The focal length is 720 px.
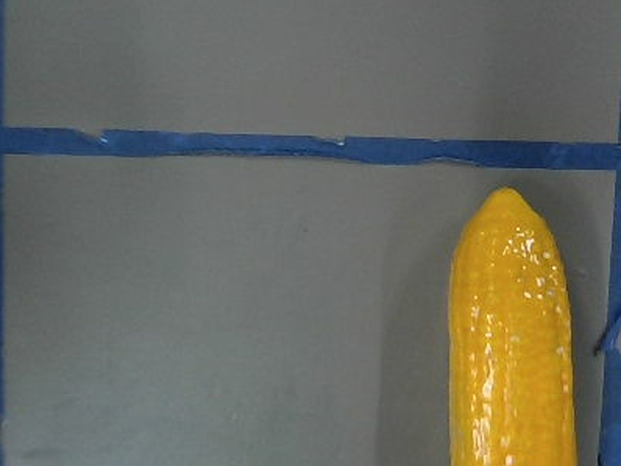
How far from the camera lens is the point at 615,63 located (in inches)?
10.14

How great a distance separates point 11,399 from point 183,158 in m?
0.113

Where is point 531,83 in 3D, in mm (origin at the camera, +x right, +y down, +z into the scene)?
(80, -55, 260)

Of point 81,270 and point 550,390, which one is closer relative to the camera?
point 550,390

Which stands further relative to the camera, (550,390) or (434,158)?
(434,158)

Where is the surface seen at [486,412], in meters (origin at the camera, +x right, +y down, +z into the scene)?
(0.058, 0.060, 0.236)

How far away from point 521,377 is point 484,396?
0.014 m

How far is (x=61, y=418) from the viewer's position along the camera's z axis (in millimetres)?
278

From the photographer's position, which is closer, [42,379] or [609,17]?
[609,17]

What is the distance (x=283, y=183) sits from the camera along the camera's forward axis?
0.876 feet

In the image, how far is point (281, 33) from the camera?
26.3 cm

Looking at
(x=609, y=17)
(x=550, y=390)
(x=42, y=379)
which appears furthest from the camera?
(x=42, y=379)

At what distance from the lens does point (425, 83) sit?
262 mm

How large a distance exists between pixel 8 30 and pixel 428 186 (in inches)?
6.42

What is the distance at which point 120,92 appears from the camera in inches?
10.53

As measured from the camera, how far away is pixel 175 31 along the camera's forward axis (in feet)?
0.868

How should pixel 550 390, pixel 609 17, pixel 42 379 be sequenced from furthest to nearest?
pixel 42 379, pixel 609 17, pixel 550 390

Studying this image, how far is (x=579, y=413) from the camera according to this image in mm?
268

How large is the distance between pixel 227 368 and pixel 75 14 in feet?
0.463

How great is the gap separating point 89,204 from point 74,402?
0.076 metres

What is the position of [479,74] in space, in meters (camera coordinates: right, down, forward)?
(0.062, -0.058, 0.260)

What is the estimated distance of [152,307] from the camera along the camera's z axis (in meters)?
0.273

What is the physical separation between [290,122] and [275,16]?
3.8 centimetres
